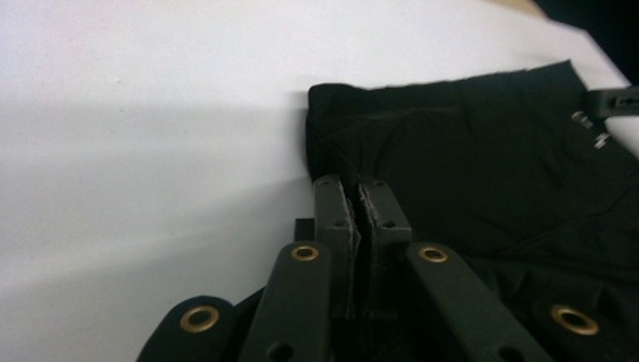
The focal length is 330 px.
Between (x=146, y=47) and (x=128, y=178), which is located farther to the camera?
(x=146, y=47)

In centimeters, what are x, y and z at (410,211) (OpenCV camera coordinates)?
(4.5, 1.5, 16.2)

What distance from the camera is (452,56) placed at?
0.776 ft

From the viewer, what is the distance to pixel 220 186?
4.20 inches

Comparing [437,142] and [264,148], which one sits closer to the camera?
[264,148]

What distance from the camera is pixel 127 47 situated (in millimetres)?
116

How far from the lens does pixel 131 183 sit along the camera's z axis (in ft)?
0.310

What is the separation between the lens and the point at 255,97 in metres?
0.132

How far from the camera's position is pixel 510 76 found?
0.255 meters

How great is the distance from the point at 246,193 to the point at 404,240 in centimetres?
5.5

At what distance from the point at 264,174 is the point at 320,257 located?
5.4cm

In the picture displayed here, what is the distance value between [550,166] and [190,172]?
240mm

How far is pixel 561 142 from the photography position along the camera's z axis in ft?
0.811

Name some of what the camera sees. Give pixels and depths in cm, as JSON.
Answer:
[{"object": "black cloth", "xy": [490, 166], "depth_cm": 20.0}]

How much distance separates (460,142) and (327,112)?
96mm

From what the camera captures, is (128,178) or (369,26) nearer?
(128,178)

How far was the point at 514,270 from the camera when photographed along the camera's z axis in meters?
0.173

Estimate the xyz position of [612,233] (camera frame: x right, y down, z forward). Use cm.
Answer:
(20.0, 3.5, 22.2)
